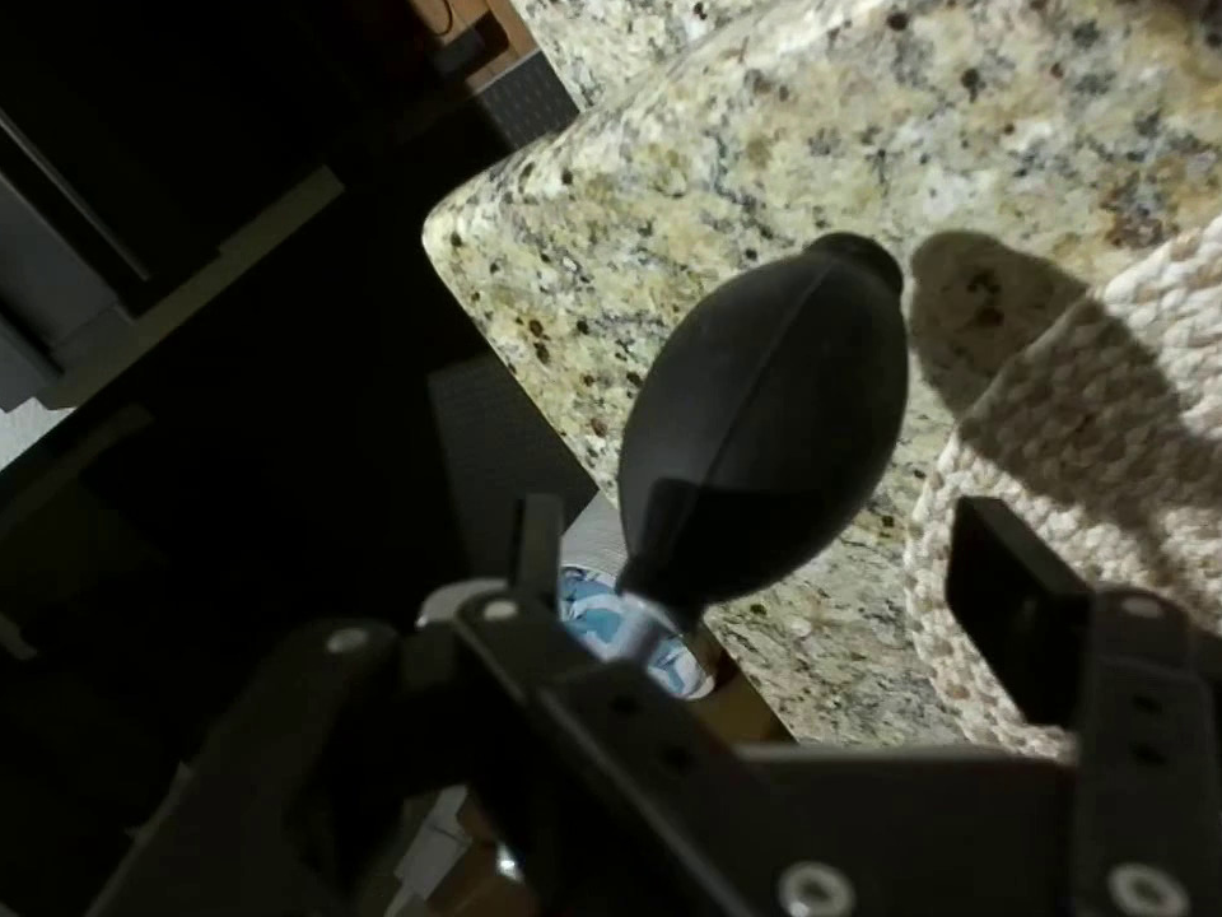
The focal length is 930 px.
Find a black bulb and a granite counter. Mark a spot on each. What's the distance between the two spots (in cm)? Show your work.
Black bulb: at (778, 408), depth ≈ 16.3 cm
Granite counter: at (663, 217), depth ≈ 26.8 cm
Gap in the image plane ≈ 6.2 cm
Depth gap = 26.8 - 16.3 = 10.5 cm
Total distance = √(gap in the image plane² + depth gap²) = √(6.2² + 10.5²) = 12.2 cm
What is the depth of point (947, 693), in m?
0.35
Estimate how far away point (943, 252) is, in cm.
23.4
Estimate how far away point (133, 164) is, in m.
1.00
